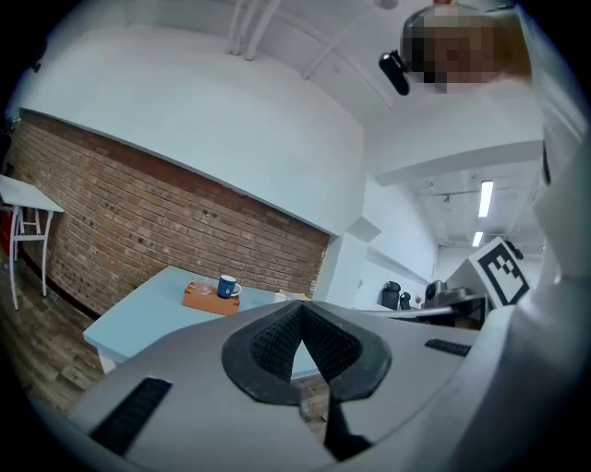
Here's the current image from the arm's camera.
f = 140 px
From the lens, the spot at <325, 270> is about 1.313 meters away.
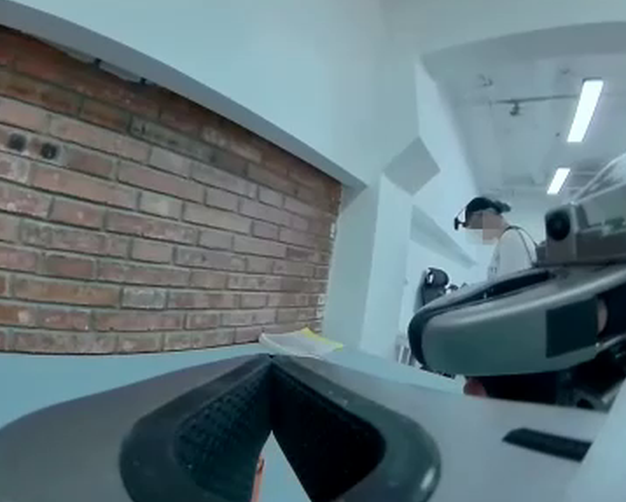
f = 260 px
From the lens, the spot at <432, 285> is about 2.383 meters away.
